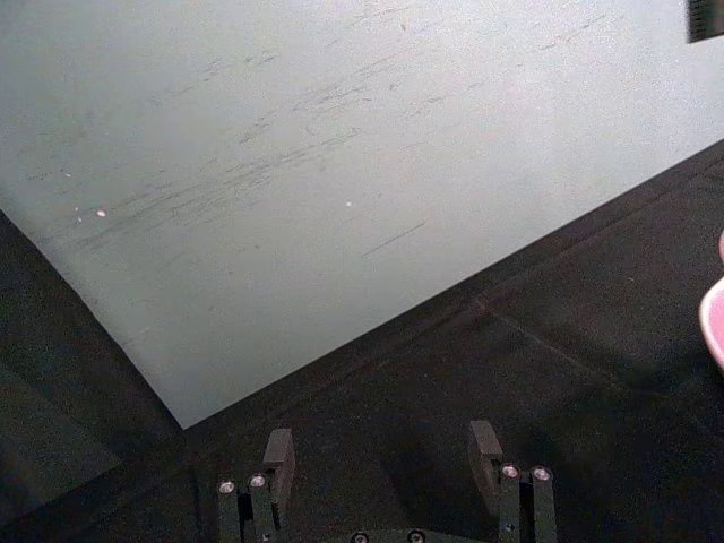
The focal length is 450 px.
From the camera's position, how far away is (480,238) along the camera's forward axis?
0.83 meters

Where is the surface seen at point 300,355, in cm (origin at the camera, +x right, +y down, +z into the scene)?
(-11.0, 15.7, 77.1)

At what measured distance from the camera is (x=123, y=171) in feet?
1.97

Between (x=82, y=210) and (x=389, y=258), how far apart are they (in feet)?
1.53

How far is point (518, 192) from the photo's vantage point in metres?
0.83

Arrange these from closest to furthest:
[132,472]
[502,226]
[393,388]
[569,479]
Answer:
1. [569,479]
2. [393,388]
3. [132,472]
4. [502,226]

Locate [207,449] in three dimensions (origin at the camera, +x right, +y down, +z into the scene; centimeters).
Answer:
(-13.4, 15.9, 38.1)

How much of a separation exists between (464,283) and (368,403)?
162 mm

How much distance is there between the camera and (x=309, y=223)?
708 mm

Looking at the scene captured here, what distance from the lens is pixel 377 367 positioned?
0.39m

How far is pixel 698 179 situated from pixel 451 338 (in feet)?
1.08

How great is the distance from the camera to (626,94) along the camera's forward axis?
84.4 centimetres

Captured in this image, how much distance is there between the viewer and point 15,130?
1.797 ft

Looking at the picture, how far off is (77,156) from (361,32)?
42.7cm

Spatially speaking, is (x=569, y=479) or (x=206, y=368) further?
(x=206, y=368)

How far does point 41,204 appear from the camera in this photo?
580 millimetres

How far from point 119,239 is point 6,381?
21.7cm

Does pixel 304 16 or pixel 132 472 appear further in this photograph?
pixel 304 16

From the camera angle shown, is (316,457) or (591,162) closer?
(316,457)

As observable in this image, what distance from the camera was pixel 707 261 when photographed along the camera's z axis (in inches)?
14.62

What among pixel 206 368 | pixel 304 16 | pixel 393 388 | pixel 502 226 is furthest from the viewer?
pixel 502 226

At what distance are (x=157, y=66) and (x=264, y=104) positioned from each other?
142 mm

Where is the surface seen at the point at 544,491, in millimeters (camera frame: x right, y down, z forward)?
(58, 73, 143)
